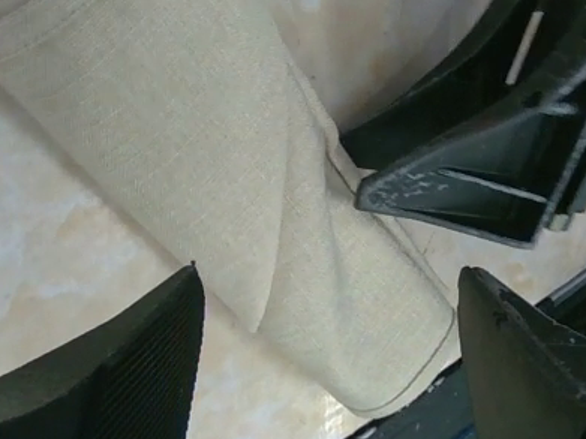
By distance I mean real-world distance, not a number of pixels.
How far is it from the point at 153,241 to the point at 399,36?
0.154 metres

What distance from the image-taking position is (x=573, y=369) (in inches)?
3.39

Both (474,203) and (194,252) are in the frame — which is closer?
(194,252)

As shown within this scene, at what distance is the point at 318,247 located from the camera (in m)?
0.277

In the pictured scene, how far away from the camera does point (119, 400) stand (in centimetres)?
9.2

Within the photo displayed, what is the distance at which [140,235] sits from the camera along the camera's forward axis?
0.820ft

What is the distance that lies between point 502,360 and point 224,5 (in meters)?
0.150

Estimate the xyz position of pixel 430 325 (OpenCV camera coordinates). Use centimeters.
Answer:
(7.8, 6.0, 36.5)

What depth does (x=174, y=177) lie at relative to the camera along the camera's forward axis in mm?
224

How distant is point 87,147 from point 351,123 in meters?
0.134

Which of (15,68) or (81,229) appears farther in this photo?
(81,229)

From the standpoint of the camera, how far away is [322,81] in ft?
0.940

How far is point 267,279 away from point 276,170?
47mm

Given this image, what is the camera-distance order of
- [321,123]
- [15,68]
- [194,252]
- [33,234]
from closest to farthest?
[15,68], [33,234], [194,252], [321,123]

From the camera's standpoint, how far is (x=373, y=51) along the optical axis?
0.302 metres

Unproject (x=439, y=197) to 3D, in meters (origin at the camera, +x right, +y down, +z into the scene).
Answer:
(0.062, -0.010, 0.270)

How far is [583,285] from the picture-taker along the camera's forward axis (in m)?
0.533

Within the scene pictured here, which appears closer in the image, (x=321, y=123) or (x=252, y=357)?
(x=321, y=123)

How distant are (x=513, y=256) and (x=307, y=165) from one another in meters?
0.244

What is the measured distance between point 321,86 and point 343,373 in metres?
0.141

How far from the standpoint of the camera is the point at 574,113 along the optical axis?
0.248 metres

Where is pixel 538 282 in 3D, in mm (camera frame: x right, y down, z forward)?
(187, 48, 483)

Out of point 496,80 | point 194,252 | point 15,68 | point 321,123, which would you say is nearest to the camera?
point 15,68
